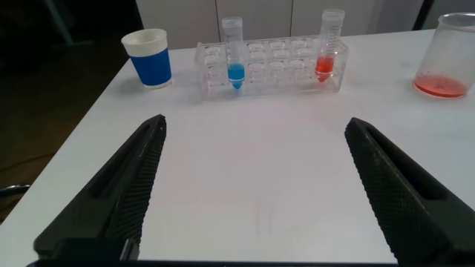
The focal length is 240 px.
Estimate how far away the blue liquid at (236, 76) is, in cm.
41.0
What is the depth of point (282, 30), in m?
1.321
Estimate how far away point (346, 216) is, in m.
0.238
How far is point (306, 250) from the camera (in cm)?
21.7
